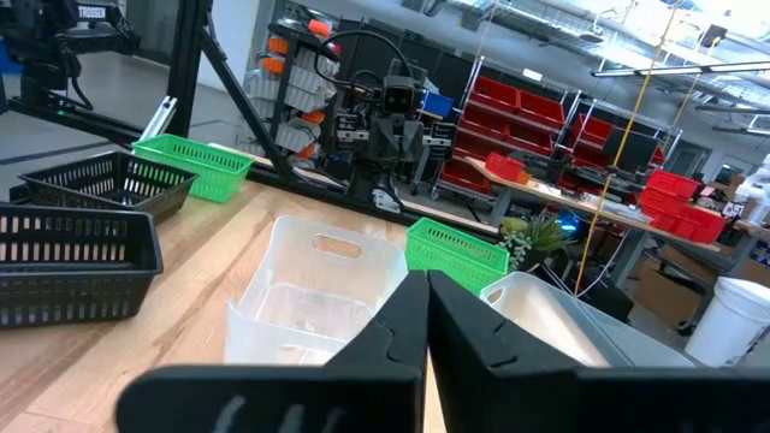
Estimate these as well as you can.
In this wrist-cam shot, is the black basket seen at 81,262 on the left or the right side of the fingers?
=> Going by the photo, left.
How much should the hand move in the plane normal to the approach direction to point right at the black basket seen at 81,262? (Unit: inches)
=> Move the gripper 11.3 in left and 4.2 in down.
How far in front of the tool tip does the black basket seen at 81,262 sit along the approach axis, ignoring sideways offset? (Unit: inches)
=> 8.6 in ahead.
